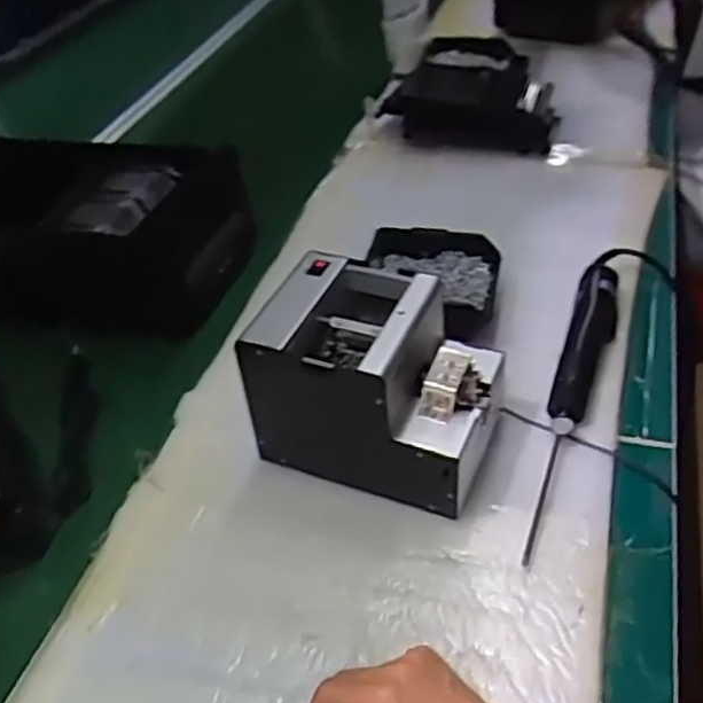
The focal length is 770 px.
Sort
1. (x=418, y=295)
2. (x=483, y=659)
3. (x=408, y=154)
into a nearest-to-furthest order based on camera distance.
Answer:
(x=483, y=659) → (x=418, y=295) → (x=408, y=154)

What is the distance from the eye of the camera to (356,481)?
630mm

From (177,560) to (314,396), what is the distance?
0.17m

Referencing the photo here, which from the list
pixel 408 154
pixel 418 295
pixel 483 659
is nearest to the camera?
pixel 483 659

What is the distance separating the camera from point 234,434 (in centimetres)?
69.4

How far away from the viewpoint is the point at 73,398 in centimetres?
74.6

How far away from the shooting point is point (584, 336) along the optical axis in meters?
0.71

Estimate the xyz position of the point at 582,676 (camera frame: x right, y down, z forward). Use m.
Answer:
(0.152, 0.214, 0.512)

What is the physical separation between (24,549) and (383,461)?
12.74 inches

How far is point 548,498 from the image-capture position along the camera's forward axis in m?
0.61

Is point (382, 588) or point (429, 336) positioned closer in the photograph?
point (382, 588)

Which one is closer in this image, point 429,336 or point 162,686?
point 162,686

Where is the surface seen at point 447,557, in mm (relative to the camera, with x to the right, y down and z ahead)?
(74, 158, 593)

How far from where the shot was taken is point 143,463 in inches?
27.37

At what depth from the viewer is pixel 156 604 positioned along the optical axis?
0.58 m

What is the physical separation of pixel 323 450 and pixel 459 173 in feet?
1.70

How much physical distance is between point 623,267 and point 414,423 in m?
0.33

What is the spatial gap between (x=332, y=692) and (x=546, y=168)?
734 mm

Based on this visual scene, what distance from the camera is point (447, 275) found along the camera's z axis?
0.78m

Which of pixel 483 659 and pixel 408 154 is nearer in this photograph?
pixel 483 659

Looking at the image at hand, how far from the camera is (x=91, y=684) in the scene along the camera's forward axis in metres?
0.54

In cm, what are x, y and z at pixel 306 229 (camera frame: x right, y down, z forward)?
(-5.6, -15.3, 97.4)

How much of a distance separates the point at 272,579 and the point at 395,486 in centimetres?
11.9
